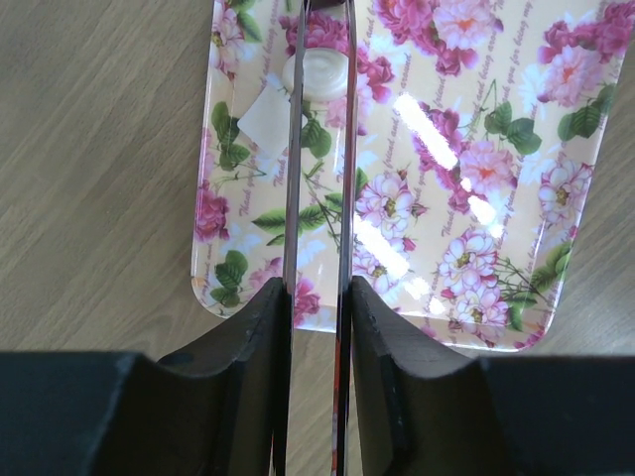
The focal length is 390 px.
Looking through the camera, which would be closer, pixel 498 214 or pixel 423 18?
pixel 423 18

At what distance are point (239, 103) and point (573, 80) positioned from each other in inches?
7.43

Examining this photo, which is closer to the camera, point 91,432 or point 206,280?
point 91,432

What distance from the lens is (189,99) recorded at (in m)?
0.214

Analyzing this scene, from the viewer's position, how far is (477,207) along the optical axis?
0.748ft

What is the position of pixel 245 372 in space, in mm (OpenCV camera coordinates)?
(-14, 25, 73)

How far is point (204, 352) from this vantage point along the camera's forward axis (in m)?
0.079

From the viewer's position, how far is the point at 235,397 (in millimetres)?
66

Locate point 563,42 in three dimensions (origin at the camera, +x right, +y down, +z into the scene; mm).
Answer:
(135, -111, 213)

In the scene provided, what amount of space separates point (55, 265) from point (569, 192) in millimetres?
304

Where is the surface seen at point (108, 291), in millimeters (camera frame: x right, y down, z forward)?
(-128, 30, 232)

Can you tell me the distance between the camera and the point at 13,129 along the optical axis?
21.3 centimetres

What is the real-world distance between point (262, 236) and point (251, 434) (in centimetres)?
15.4

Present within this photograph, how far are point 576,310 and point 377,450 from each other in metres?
0.228

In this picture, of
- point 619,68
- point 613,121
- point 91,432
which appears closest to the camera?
point 91,432

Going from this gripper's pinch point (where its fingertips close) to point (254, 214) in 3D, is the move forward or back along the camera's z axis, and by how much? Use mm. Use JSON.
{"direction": "forward", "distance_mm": 74}

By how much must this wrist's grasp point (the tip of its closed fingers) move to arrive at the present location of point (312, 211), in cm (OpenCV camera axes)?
(-0.3, -3.5, 7.5)

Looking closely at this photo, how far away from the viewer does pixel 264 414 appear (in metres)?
0.095

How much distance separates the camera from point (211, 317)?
0.238 metres

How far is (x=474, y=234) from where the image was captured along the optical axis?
0.231m

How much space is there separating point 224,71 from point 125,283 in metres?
0.136

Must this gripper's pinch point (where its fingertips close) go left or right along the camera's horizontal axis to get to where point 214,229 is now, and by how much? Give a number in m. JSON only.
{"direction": "left", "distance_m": 0.059}

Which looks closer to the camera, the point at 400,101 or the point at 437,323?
the point at 400,101

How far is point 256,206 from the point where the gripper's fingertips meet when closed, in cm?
9.0

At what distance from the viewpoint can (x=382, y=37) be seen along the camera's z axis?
20.7 cm

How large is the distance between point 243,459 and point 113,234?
0.191 metres

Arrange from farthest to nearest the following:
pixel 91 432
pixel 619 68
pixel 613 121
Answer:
pixel 613 121 → pixel 619 68 → pixel 91 432
